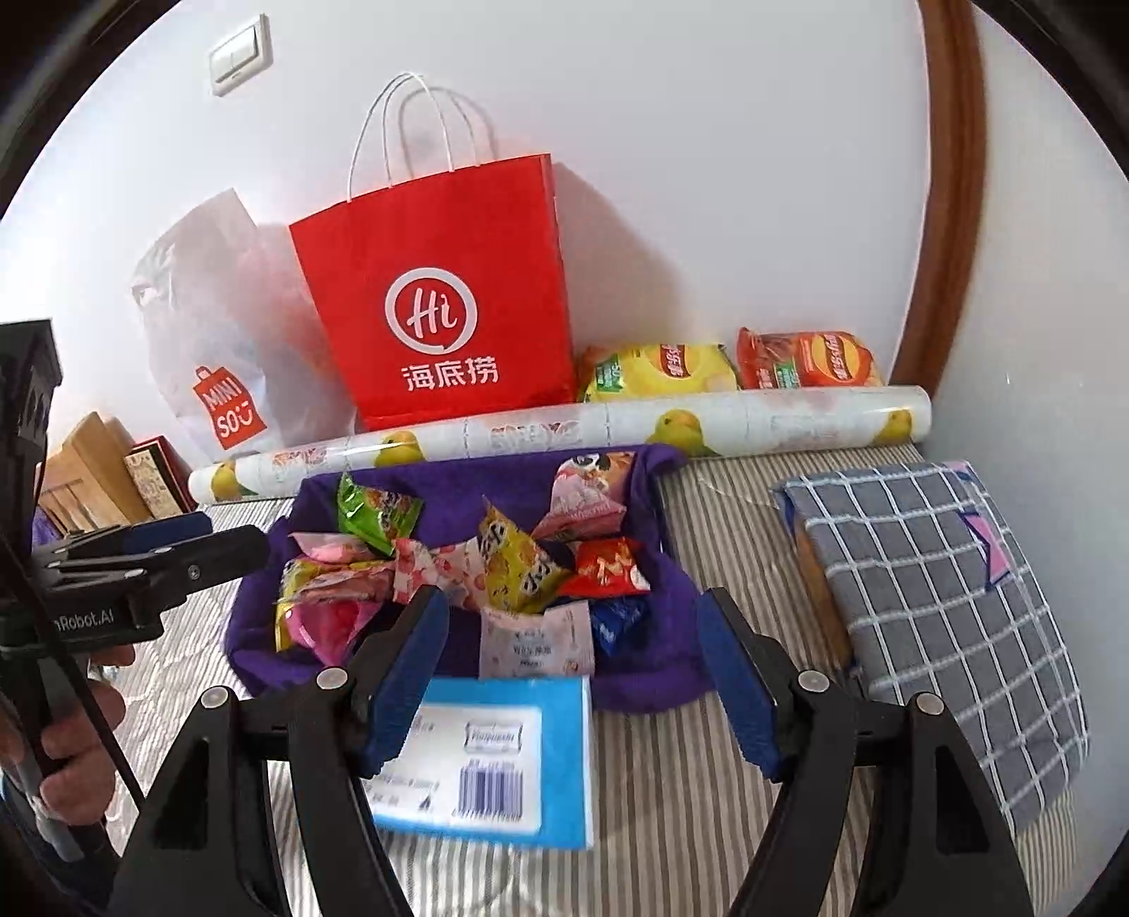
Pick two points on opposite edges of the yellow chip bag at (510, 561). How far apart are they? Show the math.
Real size ≈ 4.7 cm
Opposite edges: (487, 591), (531, 536)
Apparent size = √((531 - 487)² + (591 - 536)²) = 70 px
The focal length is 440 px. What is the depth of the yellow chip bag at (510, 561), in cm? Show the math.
Depth = focal length · real size / apparent size = 440 · 4.7 / 70 = 29.5 cm
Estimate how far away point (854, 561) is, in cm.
24.7
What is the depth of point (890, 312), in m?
0.43
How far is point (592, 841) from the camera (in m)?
0.14
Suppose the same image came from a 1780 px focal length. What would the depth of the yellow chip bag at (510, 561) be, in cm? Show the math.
Depth = focal length · real size / apparent size = 1780 · 4.7 / 70 = 119.5 cm
